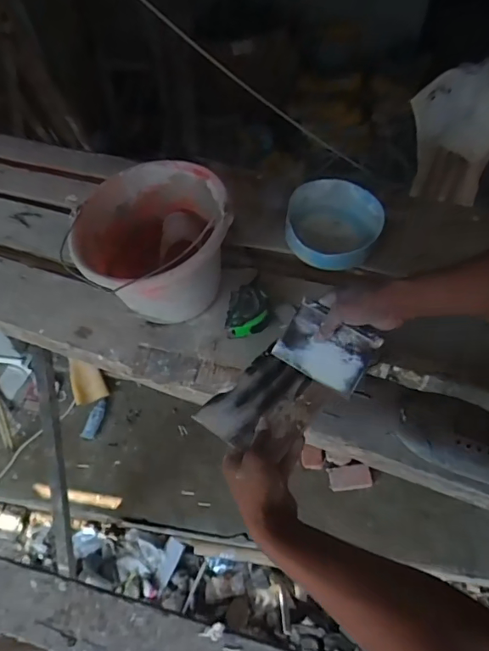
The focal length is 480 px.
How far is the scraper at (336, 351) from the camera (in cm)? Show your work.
Edge pixels: (289, 323), (367, 369)
Real size ≈ 12.0 cm
Size in pixels = √((367 − 289)² + (369 − 323)²) = 91 px
Depth = focal length × real size ÷ size in pixels = 480 × 12.0 ÷ 91 = 63.3 cm
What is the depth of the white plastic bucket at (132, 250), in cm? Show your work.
Edge pixels: (66, 235), (226, 235)
Real size ≈ 24.4 cm
Size in pixels = 226 − 66 = 160 px
Depth = focal length × real size ÷ size in pixels = 480 × 24.4 ÷ 160 = 73.2 cm
